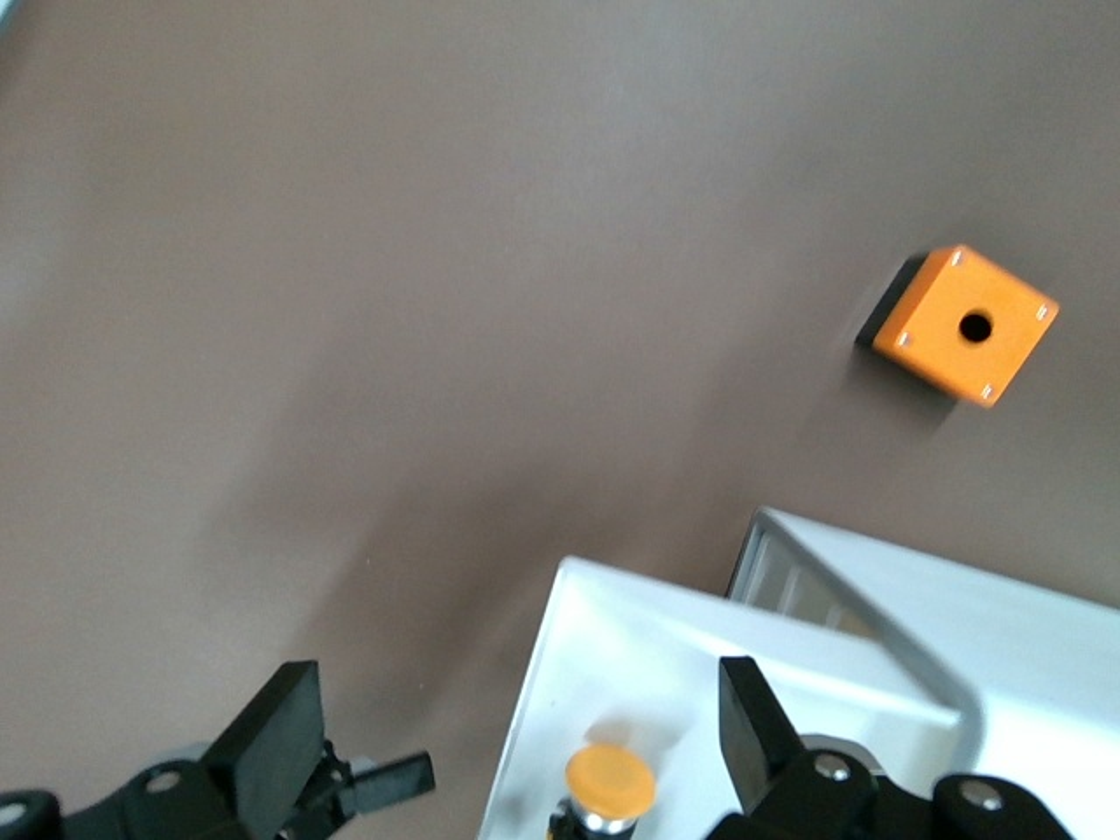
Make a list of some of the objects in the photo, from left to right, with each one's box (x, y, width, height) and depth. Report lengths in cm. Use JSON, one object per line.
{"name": "orange push button", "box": [565, 744, 91, 77], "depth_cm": 28.0}
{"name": "orange push button", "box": [859, 245, 200, 161], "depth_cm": 42.0}

